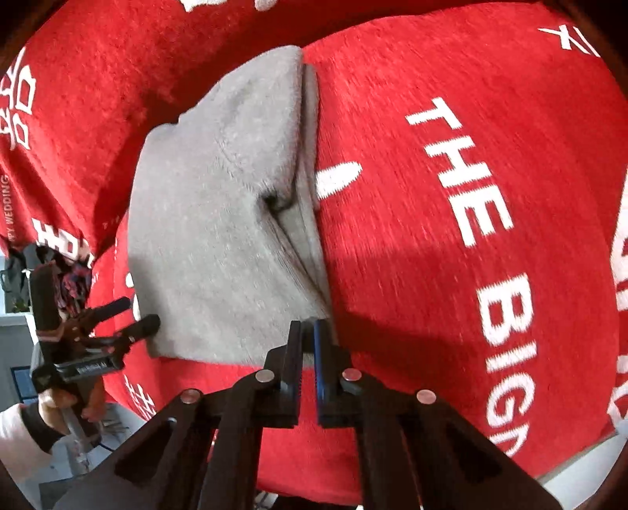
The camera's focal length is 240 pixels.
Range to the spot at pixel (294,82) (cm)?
The spot at pixel (294,82) sits about 13.8 centimeters away.
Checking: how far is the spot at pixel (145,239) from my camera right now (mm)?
It's roughly 202 millimeters from the lens.
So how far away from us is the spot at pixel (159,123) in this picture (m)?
0.243 meters.
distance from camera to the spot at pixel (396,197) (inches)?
4.4 inches from the camera.
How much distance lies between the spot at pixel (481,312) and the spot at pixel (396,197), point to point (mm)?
My estimate is 69 millimeters.
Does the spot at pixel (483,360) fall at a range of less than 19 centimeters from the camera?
yes
